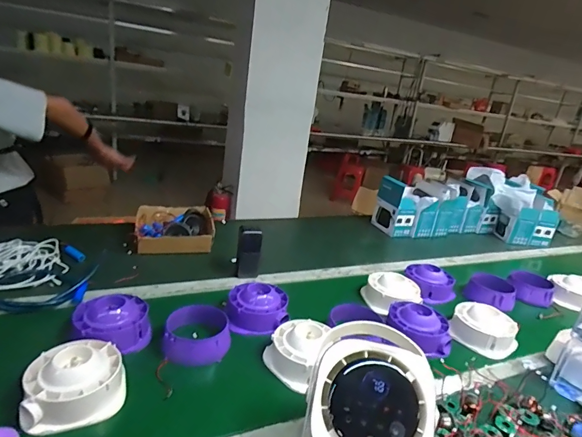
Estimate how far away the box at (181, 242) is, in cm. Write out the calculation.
Endpoints: (134, 230), (215, 230)
True size ~ 22.9 cm
Apparent size = 215 - 134 = 81 px
Focal length ~ 380 px
Depth = focal length * true size / apparent size = 380 * 22.9 / 81 = 107.4 cm
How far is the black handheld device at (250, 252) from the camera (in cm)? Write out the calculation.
Endpoints: (251, 227), (246, 278)
True size ~ 13.2 cm
Apparent size = sqrt((251 - 246)**2 + (278 - 227)**2) = 51 px
Depth = focal length * true size / apparent size = 380 * 13.2 / 51 = 98.4 cm
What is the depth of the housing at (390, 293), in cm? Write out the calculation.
Endpoints: (359, 292), (420, 292)
True size ~ 15.5 cm
Apparent size = 420 - 359 = 61 px
Depth = focal length * true size / apparent size = 380 * 15.5 / 61 = 96.6 cm
